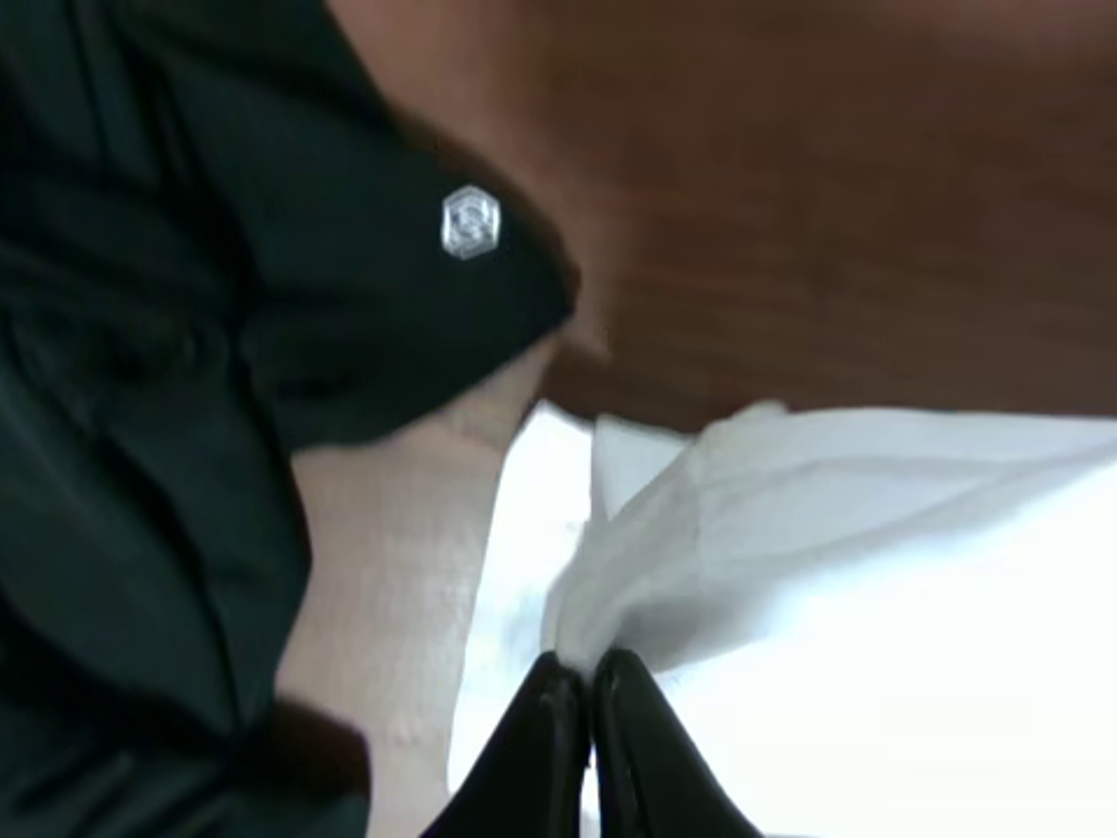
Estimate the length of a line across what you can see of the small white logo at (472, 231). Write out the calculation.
Physical span ≈ 2.0 cm
Edge pixels: (472, 187), (472, 257)
Span in pixels = 257 − 187 = 70 px
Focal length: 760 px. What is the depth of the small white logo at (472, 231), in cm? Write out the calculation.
Depth = focal length × physical span ÷ span in pixels = 760 × 2.0 ÷ 70 = 21.7 cm
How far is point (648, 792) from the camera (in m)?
0.06
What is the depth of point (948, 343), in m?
0.25
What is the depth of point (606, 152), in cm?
23.6
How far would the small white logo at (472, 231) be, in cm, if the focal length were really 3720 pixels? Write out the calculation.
Depth = focal length × physical span ÷ span in pixels = 3720 × 2.0 ÷ 70 = 106.3 cm
